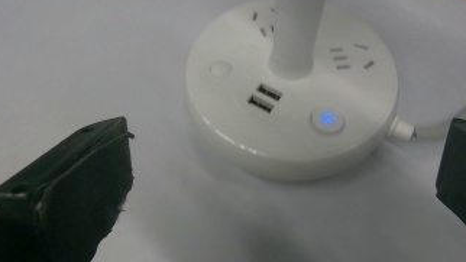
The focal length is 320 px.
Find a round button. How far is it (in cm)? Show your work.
Location: (327, 119)
Edge pixels: (311, 121), (343, 121)
Apparent size = 343 − 311 = 32 px
Real size ≈ 1.5 cm
Distance from the camera = focal length × real size ÷ apparent size = 320 × 1.5 ÷ 32 = 15.0 cm
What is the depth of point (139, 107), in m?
0.192
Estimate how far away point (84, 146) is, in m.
0.071
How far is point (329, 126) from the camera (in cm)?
14.9
